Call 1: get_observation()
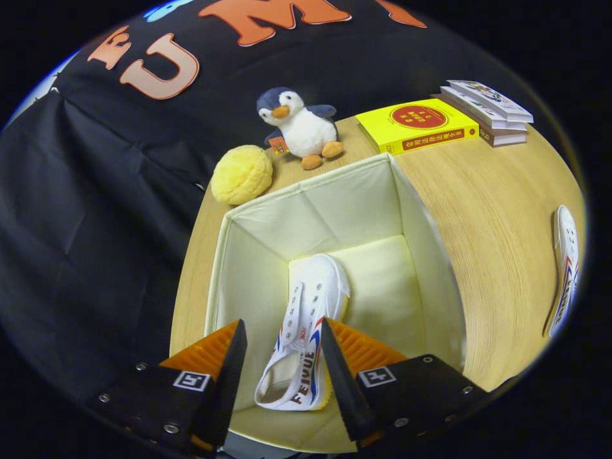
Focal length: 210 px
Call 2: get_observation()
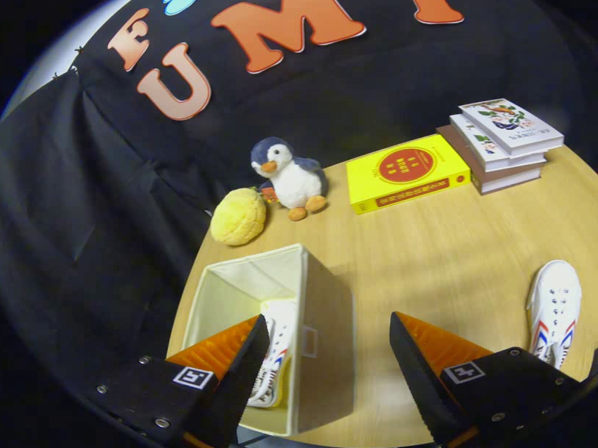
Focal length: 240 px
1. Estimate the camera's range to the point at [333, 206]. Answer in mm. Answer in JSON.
{"result_mm": 571}
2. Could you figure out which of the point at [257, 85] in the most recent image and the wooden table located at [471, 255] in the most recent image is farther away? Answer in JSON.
{"result": "point at [257, 85] in the most recent image"}
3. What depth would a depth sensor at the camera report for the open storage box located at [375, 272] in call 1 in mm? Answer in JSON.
{"result_mm": 269}
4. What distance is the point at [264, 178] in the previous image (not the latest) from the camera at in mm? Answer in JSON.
{"result_mm": 459}
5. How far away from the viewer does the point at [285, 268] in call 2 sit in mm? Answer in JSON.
{"result_mm": 341}
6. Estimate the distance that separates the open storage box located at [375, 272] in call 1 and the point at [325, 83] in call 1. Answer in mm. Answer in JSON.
{"result_mm": 647}
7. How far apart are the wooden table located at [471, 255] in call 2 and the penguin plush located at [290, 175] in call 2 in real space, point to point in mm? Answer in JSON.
{"result_mm": 425}
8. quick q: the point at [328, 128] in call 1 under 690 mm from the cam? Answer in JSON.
{"result": true}
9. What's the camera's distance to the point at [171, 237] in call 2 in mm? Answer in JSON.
{"result_mm": 1022}
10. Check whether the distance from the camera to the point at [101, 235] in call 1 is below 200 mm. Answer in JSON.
{"result": false}
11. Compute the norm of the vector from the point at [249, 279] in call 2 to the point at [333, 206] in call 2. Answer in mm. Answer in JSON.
{"result_mm": 297}
